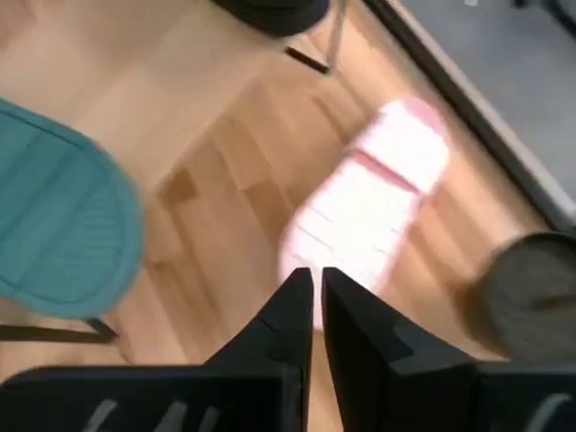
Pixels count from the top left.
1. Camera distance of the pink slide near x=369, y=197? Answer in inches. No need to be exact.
15 inches
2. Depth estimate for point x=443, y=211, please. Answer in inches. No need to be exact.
17 inches
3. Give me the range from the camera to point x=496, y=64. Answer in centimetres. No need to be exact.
158 centimetres
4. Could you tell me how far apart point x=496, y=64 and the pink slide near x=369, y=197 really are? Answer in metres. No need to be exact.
1.53 metres
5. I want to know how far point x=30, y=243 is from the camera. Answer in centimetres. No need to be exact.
22 centimetres
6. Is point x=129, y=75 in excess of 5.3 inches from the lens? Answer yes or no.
Yes
